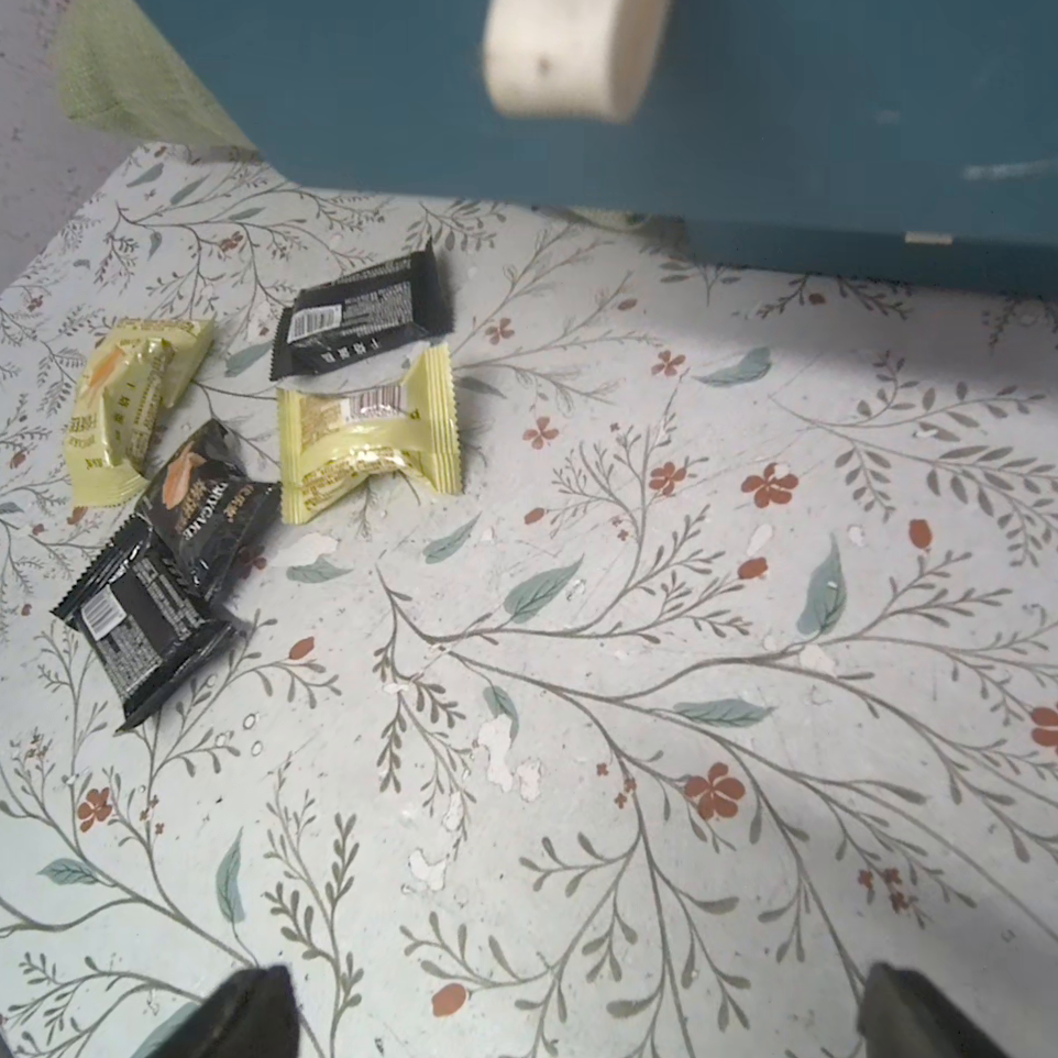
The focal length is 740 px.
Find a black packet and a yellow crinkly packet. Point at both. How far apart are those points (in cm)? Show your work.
Black packet: pixel (382, 309), depth ≈ 33.9 cm
Yellow crinkly packet: pixel (389, 428), depth ≈ 28.0 cm
Gap across the image ≈ 6.6 cm
Depth gap = 33.9 - 28.0 = 5.9 cm
Straight-line distance = √(gap across the image² + depth gap²) = √(6.6² + 5.9²) = 8.9 cm
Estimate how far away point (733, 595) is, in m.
0.232
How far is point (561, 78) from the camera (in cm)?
6.5
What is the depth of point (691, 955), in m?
0.191
